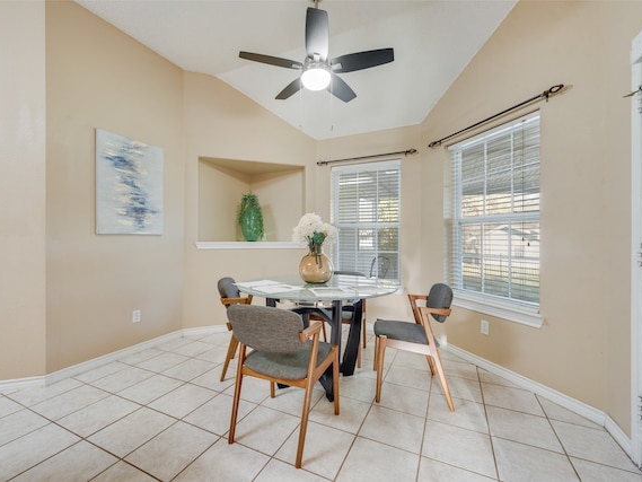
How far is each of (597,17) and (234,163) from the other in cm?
335

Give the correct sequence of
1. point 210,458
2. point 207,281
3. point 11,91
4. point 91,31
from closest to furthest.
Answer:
1. point 210,458
2. point 11,91
3. point 91,31
4. point 207,281

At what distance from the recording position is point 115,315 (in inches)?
99.5

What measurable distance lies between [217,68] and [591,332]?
4032 millimetres

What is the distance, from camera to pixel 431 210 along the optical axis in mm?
3065

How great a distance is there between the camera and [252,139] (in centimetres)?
342

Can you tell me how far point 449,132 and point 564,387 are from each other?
90.5 inches

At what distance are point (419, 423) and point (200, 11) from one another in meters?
3.54

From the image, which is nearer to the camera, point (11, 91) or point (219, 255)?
point (11, 91)

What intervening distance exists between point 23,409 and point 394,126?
4.09 meters

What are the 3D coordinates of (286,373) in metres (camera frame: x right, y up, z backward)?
(-0.19, -0.69, -1.43)

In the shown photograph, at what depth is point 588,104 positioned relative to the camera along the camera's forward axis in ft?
5.84

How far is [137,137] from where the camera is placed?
265cm

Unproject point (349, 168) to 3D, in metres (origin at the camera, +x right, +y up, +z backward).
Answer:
(0.37, 0.96, -3.68)

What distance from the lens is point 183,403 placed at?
1.87 meters

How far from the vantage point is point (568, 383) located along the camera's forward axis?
189 centimetres

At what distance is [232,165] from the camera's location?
3.64m

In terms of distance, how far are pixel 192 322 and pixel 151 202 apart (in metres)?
1.43

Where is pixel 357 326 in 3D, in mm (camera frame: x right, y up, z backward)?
(286, -691, -2230)

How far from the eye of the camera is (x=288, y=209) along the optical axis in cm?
392

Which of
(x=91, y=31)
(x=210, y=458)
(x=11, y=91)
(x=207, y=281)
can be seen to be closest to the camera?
(x=210, y=458)

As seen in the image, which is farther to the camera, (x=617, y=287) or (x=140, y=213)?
(x=140, y=213)

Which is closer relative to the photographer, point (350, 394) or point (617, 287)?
point (617, 287)
